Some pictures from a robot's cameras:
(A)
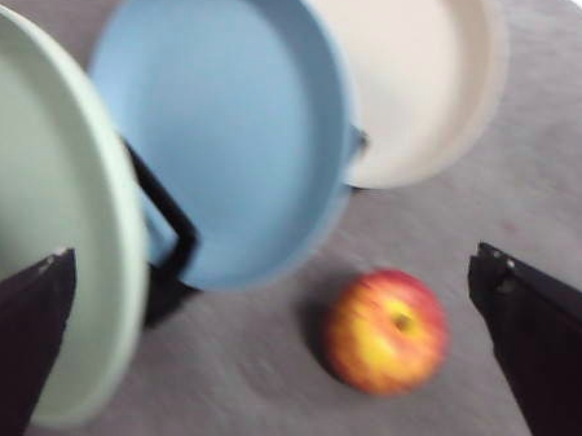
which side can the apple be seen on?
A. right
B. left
A

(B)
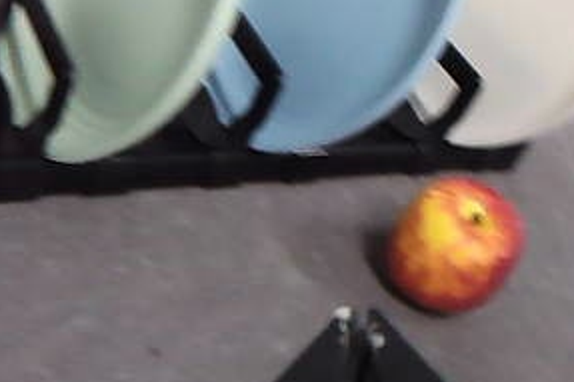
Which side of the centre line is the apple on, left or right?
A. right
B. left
A

